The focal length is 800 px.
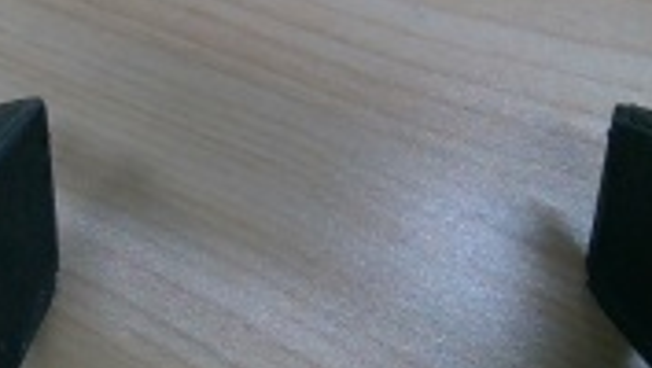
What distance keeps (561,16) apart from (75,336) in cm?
8.5

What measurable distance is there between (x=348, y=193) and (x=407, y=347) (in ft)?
0.071

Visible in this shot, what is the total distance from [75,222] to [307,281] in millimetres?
32

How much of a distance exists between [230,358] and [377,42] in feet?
0.169

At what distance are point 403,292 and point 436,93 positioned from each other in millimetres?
30

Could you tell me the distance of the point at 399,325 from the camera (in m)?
0.103

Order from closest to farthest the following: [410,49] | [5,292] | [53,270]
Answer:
[5,292] → [53,270] → [410,49]

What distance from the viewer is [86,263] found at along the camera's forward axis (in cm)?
10.3

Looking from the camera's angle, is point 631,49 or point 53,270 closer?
point 53,270

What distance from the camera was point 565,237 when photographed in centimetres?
11.0

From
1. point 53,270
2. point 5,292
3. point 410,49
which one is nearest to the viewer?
point 5,292

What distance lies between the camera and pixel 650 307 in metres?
0.084

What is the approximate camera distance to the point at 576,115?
118mm

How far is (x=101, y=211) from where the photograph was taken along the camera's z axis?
0.106 metres

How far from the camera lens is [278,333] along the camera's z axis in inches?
3.98

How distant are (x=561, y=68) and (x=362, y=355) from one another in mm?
53

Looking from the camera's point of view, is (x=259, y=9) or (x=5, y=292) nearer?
(x=5, y=292)

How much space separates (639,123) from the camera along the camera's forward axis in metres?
0.086

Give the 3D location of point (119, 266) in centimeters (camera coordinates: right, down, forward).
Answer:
(-2.7, 1.1, 10.3)

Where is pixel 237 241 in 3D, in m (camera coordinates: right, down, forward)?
(-0.012, 0.007, 0.106)

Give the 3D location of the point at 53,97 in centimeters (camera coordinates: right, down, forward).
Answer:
(-3.9, -1.2, 11.2)

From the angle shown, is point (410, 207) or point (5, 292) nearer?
point (5, 292)

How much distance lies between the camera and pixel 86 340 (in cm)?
9.9
